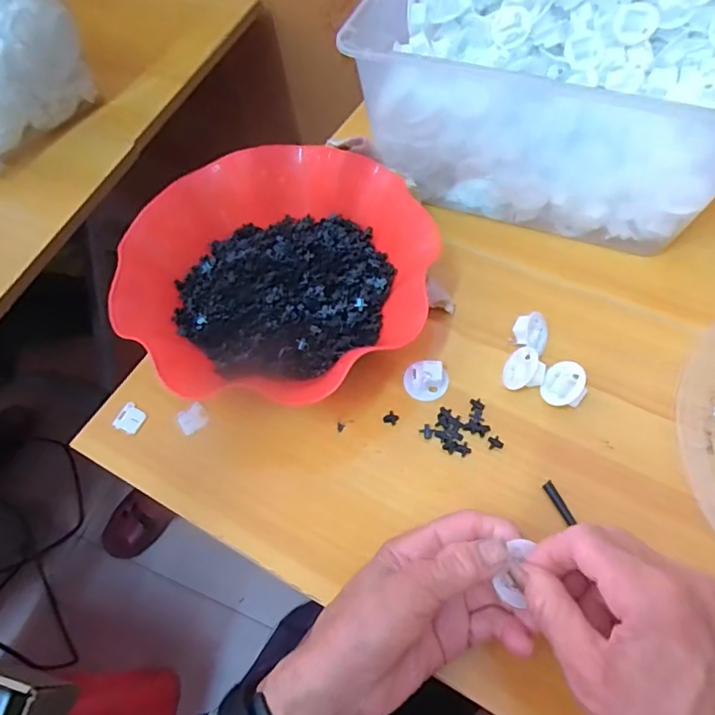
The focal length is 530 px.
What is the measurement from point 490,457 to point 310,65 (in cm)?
64.9

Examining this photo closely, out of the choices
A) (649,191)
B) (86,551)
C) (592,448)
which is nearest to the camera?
(592,448)

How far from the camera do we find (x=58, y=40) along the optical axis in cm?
47.8

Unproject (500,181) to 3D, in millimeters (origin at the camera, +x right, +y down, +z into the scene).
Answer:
(113, -139, 413)

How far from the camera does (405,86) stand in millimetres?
383

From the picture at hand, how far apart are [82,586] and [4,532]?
13.1 centimetres

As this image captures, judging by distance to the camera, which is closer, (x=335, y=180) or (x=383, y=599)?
(x=383, y=599)

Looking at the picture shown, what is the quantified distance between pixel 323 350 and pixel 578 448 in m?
0.189

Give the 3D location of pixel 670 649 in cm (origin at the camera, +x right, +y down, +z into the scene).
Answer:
(11.7, 10.9, 19.4)

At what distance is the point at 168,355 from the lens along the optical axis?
0.341 meters

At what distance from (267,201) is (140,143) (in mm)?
179

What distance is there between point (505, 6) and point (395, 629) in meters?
0.468

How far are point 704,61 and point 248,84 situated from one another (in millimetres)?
516

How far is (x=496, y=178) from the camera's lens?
0.413m

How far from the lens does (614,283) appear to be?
435 millimetres

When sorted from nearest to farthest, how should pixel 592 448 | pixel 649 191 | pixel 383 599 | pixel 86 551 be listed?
pixel 383 599
pixel 592 448
pixel 649 191
pixel 86 551

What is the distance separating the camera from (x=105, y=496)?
80.0 centimetres

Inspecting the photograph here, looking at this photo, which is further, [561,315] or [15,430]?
[15,430]

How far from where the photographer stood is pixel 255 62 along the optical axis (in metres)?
0.676

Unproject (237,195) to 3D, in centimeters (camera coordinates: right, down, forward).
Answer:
(-9.8, -13.1, 42.9)

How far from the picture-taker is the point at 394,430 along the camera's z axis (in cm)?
36.8

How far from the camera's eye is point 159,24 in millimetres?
559

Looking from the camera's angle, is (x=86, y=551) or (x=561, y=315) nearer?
(x=561, y=315)
